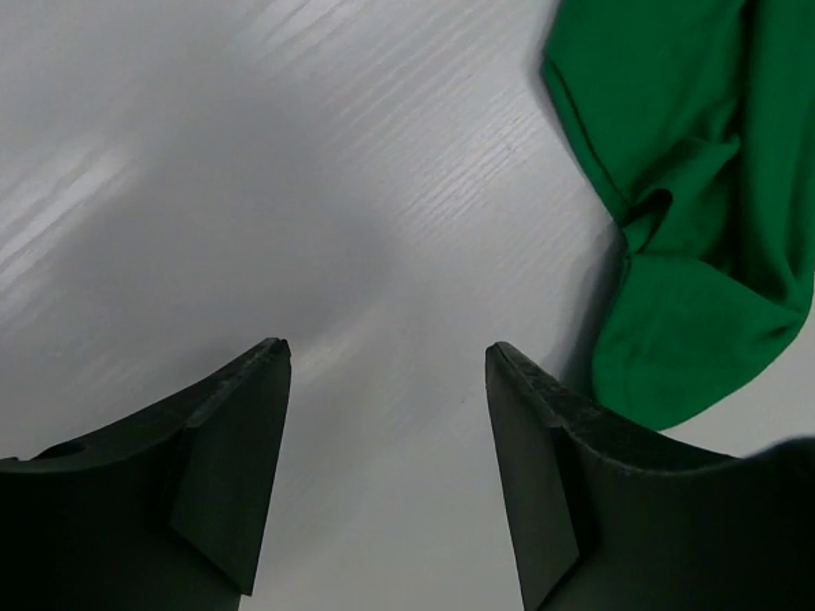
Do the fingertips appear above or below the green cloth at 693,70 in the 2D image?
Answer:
below
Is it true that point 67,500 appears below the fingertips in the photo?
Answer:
yes
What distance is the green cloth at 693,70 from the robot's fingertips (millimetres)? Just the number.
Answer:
181
